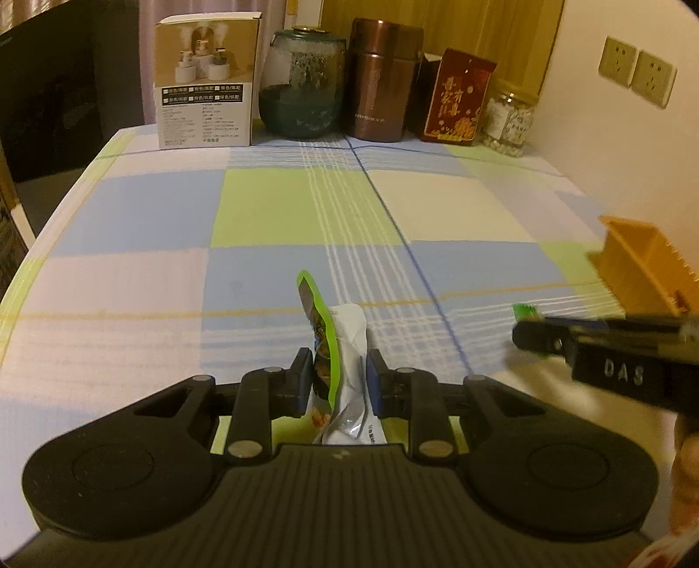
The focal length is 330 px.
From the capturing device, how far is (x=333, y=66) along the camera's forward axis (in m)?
0.385

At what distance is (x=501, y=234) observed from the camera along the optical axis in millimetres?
341

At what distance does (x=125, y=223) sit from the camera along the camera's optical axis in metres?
0.269

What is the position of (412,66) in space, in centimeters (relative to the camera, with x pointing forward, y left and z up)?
(41.0, -10.8, 31.6)

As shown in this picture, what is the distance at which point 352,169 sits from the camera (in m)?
0.401

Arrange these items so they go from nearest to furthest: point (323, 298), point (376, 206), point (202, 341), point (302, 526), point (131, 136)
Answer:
point (302, 526) → point (202, 341) → point (323, 298) → point (376, 206) → point (131, 136)

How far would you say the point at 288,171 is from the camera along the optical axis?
0.374 meters

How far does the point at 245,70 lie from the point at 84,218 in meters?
0.258

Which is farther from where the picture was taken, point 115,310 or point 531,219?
point 531,219

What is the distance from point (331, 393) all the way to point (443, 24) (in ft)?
2.015

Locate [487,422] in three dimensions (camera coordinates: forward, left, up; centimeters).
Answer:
(6.9, -3.6, -3.6)

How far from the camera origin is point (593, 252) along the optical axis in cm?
35.2

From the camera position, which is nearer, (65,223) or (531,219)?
(65,223)

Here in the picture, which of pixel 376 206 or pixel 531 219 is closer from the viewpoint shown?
pixel 376 206

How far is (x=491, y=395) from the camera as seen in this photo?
83mm

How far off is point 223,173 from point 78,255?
191mm

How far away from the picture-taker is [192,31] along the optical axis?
0.918 feet

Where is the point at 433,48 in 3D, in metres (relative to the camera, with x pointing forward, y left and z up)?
(0.469, -0.169, 0.411)

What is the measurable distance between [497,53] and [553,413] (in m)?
0.686

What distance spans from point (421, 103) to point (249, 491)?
564mm

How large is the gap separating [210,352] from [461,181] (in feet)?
1.273

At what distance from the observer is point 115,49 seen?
0.426 metres

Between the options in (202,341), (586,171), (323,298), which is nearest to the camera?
(202,341)
